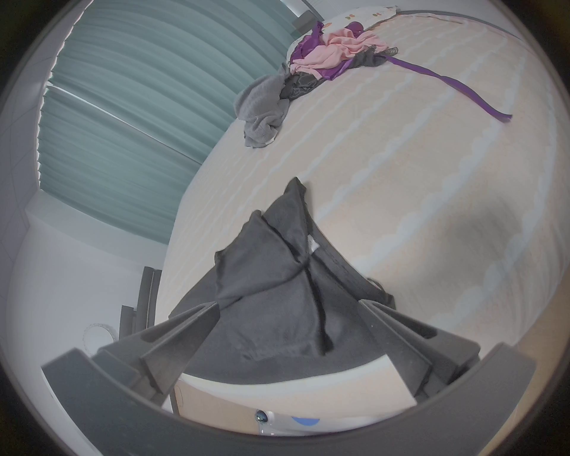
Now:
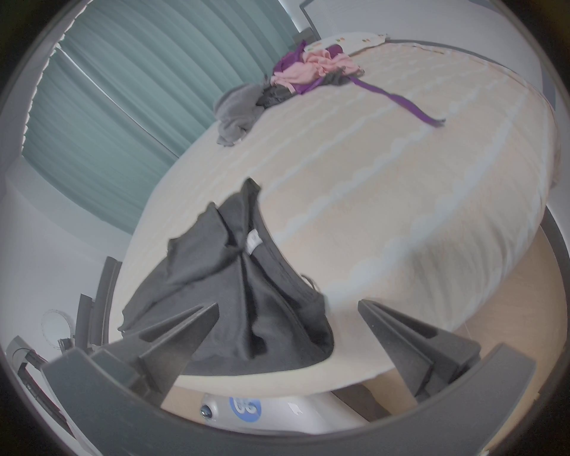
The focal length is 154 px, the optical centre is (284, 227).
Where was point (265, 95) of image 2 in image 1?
[288, 85]
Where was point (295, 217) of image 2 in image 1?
[383, 240]
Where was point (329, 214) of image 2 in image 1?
[425, 236]
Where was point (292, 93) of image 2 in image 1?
[319, 79]
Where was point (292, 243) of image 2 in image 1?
[384, 273]
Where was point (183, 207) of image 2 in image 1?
[222, 220]
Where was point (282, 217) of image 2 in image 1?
[364, 239]
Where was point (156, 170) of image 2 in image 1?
[180, 179]
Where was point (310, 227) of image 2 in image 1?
[404, 253]
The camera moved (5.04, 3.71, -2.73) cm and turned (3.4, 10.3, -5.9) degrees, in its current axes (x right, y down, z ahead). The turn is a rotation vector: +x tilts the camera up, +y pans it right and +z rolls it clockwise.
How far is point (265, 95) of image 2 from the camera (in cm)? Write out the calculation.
Same point in image 1: (288, 85)
Lens distortion: too large to triangulate
Estimated depth ≈ 40.5 cm
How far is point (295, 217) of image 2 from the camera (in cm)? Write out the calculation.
Same point in image 1: (383, 240)
Lens distortion: too large to triangulate
Estimated depth ≈ 16.2 cm
